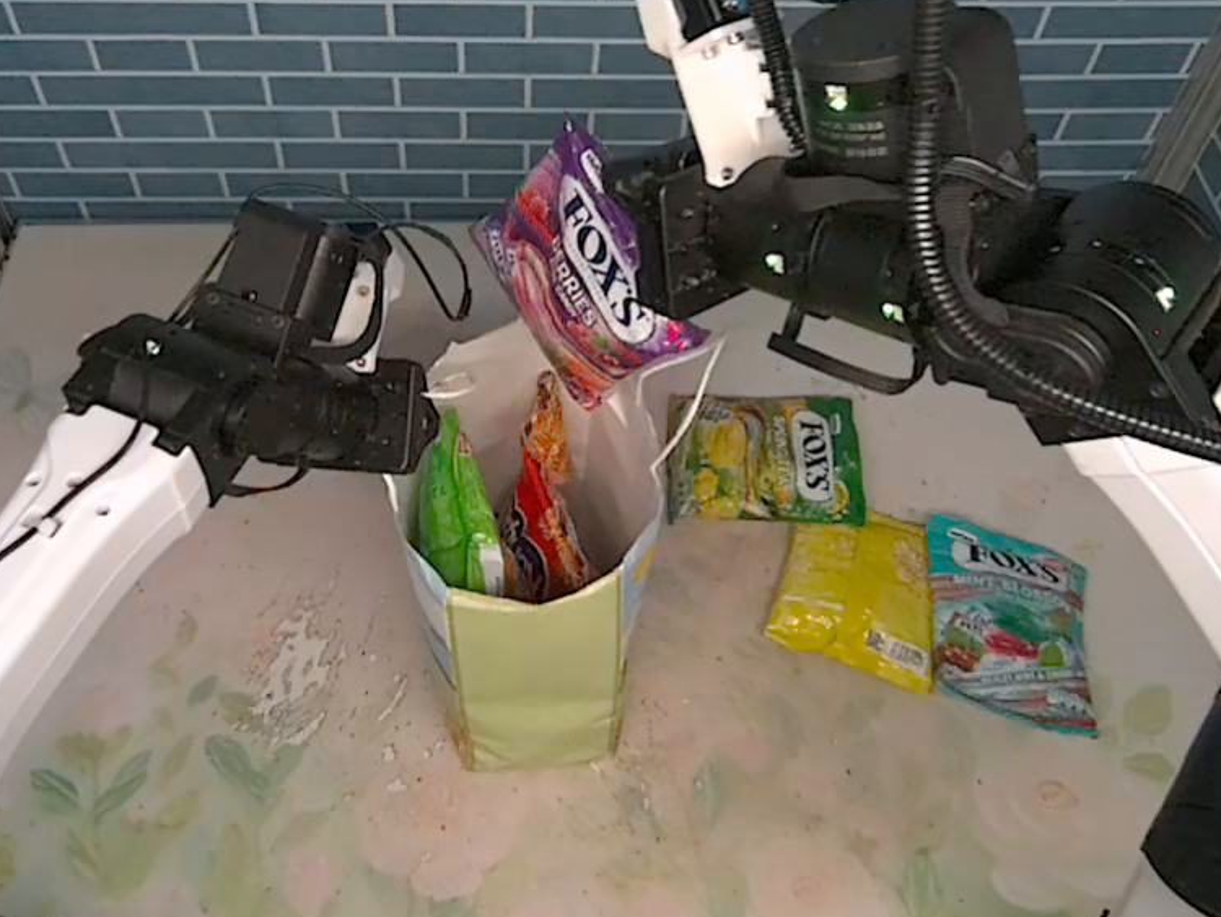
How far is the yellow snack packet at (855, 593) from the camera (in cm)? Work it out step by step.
Real span: about 12.6 cm
Edges: (773, 578), (937, 608)
Span in the image = sqrt((937 - 773)^2 + (608 - 578)^2) = 167 px
Focal length: about 1200 px
Distance = focal length * real span / span in the image = 1200 * 12.6 / 167 = 90.5 cm
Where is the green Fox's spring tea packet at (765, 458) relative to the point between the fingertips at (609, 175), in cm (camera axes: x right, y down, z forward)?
16.2, 18.4, 40.9
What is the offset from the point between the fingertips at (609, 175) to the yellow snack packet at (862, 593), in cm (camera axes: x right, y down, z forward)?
22.4, 28.4, 34.2
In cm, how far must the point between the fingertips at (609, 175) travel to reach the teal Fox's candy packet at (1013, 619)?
53.8
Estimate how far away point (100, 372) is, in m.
0.532
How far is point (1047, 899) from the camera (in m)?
0.832
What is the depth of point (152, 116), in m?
1.159
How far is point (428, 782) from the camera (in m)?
0.879
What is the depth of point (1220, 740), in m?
0.508
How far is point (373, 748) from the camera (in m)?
0.894
